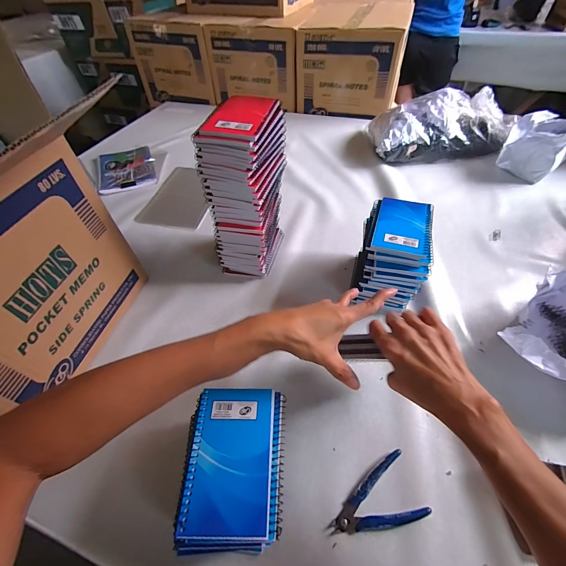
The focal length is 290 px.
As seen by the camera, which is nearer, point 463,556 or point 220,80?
point 463,556

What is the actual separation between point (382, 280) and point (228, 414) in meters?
0.328

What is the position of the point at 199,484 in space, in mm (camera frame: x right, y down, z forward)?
(-81, 195, 276)

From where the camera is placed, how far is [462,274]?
58.5 centimetres

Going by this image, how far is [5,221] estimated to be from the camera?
32.4 cm

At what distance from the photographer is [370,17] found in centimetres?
102.1

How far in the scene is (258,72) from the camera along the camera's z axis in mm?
1070

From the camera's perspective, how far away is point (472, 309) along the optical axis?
530 millimetres

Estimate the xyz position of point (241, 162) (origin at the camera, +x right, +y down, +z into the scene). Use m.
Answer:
(-0.059, -0.171, 0.407)

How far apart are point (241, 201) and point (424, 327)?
31.7cm

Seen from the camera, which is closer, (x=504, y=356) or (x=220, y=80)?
(x=504, y=356)

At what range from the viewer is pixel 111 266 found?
0.492 meters

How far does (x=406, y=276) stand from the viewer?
472mm

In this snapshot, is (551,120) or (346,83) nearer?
(551,120)

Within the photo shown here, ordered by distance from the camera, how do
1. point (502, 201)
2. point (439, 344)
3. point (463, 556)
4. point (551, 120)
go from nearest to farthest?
point (439, 344), point (463, 556), point (502, 201), point (551, 120)

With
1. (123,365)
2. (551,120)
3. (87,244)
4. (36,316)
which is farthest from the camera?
(551,120)

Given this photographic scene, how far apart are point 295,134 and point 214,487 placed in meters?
1.042

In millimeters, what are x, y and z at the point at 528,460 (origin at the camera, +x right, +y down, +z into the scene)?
(200, 145, 233)

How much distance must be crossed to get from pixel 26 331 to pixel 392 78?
1170 mm

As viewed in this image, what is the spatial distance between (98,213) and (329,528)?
1.778 feet

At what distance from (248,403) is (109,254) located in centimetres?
35.4

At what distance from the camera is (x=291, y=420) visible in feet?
1.373

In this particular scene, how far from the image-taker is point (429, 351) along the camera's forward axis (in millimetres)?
285
